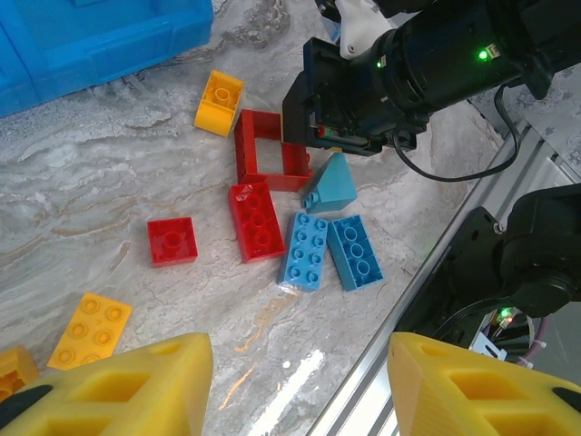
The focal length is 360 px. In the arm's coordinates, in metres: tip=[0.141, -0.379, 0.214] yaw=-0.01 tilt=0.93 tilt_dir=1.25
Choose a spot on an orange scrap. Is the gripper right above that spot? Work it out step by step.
Orange scrap: pixel (14, 368)
Where the gripper would land: (198, 367)
Offset right in the image ≈ -0.105 m
Offset up in the image ≈ -0.003 m
Image right, in the arm's axes = (cos(yaw), sin(yaw)) = (cos(-0.01), sin(-0.01)) = (1.000, -0.010)
Image up, in the arm's axes = (-sin(yaw), cos(yaw)) = (0.010, 1.000)
Move = offset right × image right + offset up × image up = -0.105 × (1.000, -0.010) + (-0.003) × (0.010, 1.000) = (-0.105, -0.002) m
Goal = tip + move = (0.141, -0.379) + (-0.105, -0.002) = (0.036, -0.381) m
Distance to move = √((-0.105)² + (-0.002)²) = 0.105 m
Lined up (within 0.02 m)? 0.105 ≥ 0.02, so no
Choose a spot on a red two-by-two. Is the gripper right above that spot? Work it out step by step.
Red two-by-two: pixel (172, 241)
Where the gripper would land: (198, 367)
Offset right in the image ≈ -0.032 m
Offset up in the image ≈ 0.086 m
Image right, in the arm's axes = (cos(yaw), sin(yaw)) = (cos(-0.01), sin(-0.01)) = (1.000, -0.010)
Image up, in the arm's axes = (-sin(yaw), cos(yaw)) = (0.010, 1.000)
Move = offset right × image right + offset up × image up = -0.032 × (1.000, -0.010) + 0.086 × (0.010, 1.000) = (-0.031, 0.086) m
Goal = tip + move = (0.141, -0.379) + (-0.031, 0.086) = (0.110, -0.293) m
Distance to move = √((-0.031)² + 0.086²) = 0.091 m
Lined up (within 0.02 m)? 0.091 ≥ 0.02, so no
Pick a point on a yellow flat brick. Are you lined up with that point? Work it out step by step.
Yellow flat brick: pixel (89, 331)
Where the gripper would land: (198, 367)
Offset right in the image ≈ -0.074 m
Offset up in the image ≈ 0.019 m
Image right, in the arm's axes = (cos(yaw), sin(yaw)) = (cos(-0.01), sin(-0.01)) = (1.000, -0.010)
Image up, in the arm's axes = (-sin(yaw), cos(yaw)) = (0.010, 1.000)
Move = offset right × image right + offset up × image up = -0.074 × (1.000, -0.010) + 0.019 × (0.010, 1.000) = (-0.074, 0.020) m
Goal = tip + move = (0.141, -0.379) + (-0.074, 0.020) = (0.067, -0.359) m
Distance to move = √((-0.074)² + 0.020²) = 0.077 m
Lined up (within 0.02 m)? 0.077 ≥ 0.02, so no
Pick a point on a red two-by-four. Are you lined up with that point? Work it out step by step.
Red two-by-four: pixel (256, 220)
Where the gripper would land: (198, 367)
Offset right in the image ≈ 0.031 m
Offset up in the image ≈ 0.113 m
Image right, in the arm's axes = (cos(yaw), sin(yaw)) = (cos(-0.01), sin(-0.01)) = (1.000, -0.010)
Image up, in the arm's axes = (-sin(yaw), cos(yaw)) = (0.010, 1.000)
Move = offset right × image right + offset up × image up = 0.031 × (1.000, -0.010) + 0.113 × (0.010, 1.000) = (0.032, 0.113) m
Goal = tip + move = (0.141, -0.379) + (0.032, 0.113) = (0.173, -0.266) m
Distance to move = √(0.032² + 0.113²) = 0.117 m
Lined up (within 0.02 m)? 0.117 ≥ 0.02, so no
